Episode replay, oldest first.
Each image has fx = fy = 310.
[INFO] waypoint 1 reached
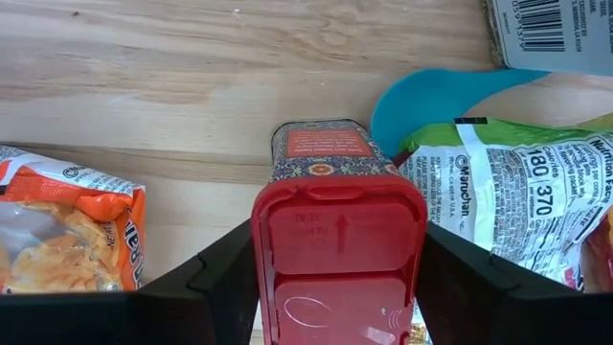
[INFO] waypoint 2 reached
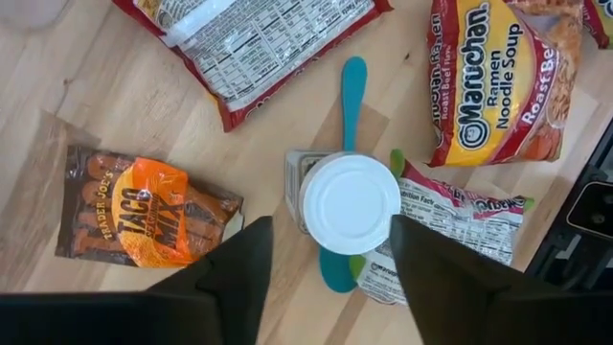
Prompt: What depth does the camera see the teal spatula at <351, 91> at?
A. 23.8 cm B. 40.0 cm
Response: A

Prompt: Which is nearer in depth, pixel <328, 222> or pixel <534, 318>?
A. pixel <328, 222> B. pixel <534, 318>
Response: B

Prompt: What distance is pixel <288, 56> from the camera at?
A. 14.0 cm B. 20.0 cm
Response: B

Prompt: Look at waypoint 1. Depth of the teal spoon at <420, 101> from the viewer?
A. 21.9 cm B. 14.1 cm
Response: B

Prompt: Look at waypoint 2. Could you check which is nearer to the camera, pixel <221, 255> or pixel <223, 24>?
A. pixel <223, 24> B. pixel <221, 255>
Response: B

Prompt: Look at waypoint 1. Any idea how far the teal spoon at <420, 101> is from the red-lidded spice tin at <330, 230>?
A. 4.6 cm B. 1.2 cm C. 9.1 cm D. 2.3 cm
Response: C

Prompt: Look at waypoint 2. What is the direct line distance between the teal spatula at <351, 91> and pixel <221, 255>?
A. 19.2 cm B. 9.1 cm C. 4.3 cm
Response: A

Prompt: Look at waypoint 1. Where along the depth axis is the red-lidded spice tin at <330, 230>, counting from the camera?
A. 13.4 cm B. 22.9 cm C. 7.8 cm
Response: C

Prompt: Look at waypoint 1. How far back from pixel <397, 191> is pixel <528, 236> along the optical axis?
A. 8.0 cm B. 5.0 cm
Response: B

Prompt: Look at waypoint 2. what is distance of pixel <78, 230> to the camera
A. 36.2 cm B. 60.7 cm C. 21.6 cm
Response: C

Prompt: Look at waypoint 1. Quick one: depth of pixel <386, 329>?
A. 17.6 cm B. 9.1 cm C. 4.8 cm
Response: B

